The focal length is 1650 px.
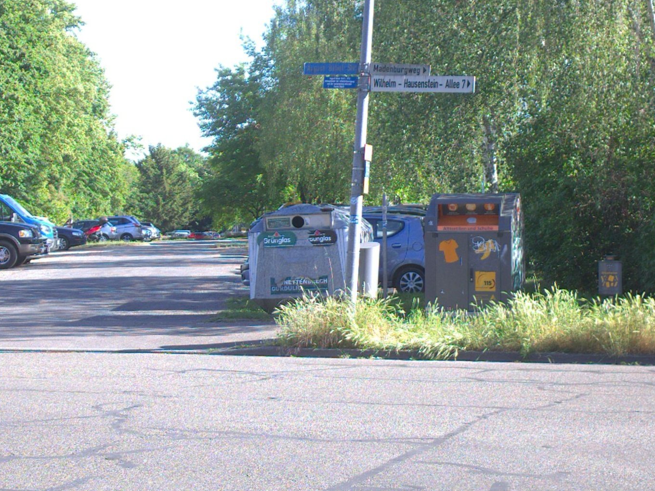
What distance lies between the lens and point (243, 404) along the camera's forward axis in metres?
13.6

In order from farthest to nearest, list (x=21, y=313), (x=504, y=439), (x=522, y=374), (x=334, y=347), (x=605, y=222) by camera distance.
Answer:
(x=605, y=222)
(x=21, y=313)
(x=334, y=347)
(x=522, y=374)
(x=504, y=439)

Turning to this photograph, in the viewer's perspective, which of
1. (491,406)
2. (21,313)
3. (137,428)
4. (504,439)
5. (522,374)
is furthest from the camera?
(21,313)

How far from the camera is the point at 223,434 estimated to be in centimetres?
1170

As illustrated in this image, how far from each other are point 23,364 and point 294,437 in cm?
750

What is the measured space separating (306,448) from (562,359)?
8.38m

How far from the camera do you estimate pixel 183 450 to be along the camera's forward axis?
10.8m

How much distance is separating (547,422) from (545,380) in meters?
4.10

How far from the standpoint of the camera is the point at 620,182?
2430cm

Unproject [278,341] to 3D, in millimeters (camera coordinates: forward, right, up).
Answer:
(20522, -606, -1183)

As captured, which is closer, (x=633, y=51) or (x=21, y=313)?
(x=633, y=51)

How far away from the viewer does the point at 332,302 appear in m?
20.4

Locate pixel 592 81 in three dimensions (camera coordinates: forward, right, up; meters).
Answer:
(27.97, 4.48, 2.75)

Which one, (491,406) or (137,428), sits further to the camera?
(491,406)

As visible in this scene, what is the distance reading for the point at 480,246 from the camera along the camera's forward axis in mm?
22821

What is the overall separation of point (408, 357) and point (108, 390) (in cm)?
546

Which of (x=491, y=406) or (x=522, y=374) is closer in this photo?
(x=491, y=406)

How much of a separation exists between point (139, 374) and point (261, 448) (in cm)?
610

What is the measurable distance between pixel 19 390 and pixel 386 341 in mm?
5995

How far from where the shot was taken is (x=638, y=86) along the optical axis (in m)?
27.2

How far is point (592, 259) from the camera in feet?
91.1

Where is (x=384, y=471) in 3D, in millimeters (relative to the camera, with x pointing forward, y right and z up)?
(10003, 341, -1356)

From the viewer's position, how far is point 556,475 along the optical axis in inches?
384
